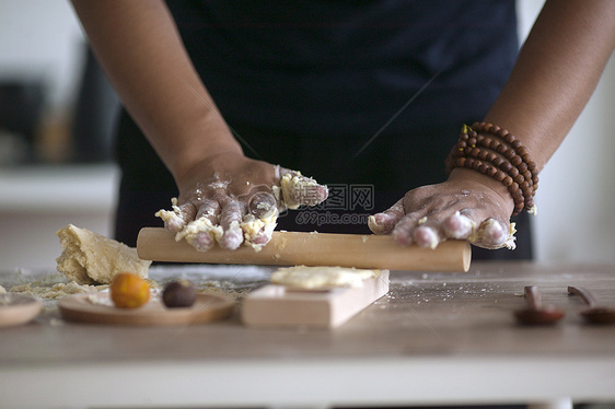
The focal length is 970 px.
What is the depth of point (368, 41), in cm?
106.6
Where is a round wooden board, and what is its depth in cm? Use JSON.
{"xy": [146, 312], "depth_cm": 69.9}
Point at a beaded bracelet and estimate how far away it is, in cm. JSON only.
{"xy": [498, 161], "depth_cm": 86.1}
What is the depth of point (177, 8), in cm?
112.7
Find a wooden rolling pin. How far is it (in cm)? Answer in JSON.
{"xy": [314, 250], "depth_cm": 83.4}
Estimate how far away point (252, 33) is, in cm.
107.7
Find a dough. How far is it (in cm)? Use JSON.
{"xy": [322, 277], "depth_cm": 74.4}
